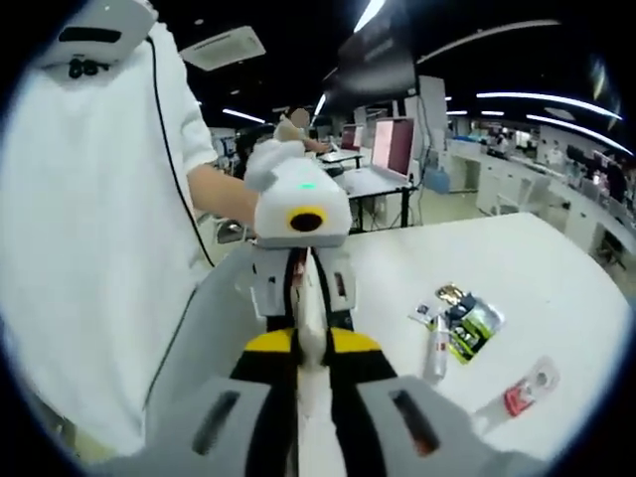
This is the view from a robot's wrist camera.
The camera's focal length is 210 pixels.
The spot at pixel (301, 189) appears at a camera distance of 0.133 meters.
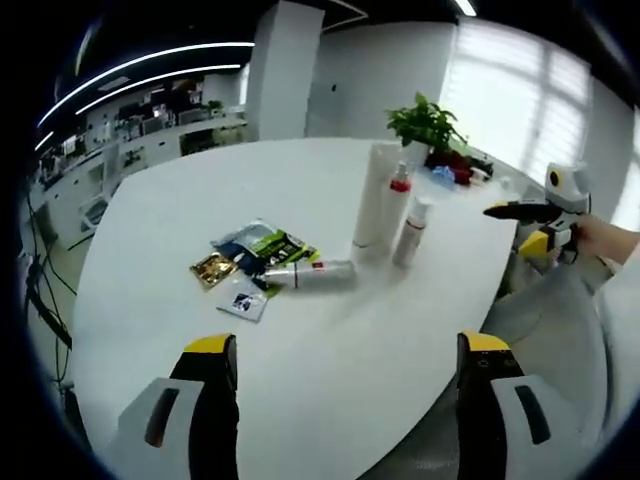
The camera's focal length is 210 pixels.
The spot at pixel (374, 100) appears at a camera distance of 2.270 meters.
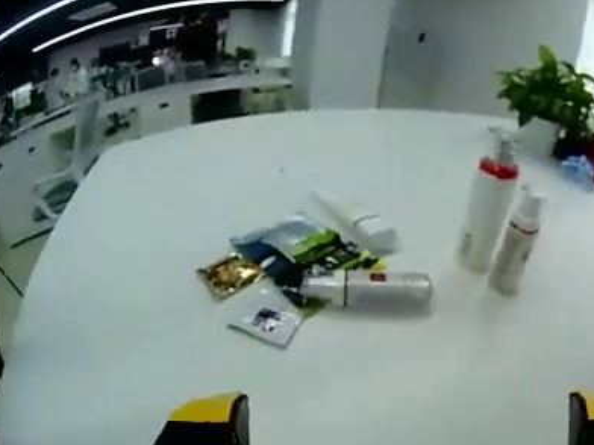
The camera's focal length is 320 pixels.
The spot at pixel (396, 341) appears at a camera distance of 0.254 meters.
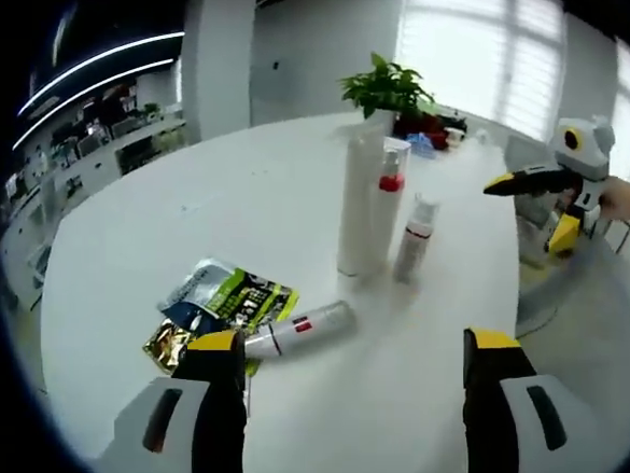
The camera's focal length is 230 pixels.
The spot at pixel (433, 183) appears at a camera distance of 0.524 meters.
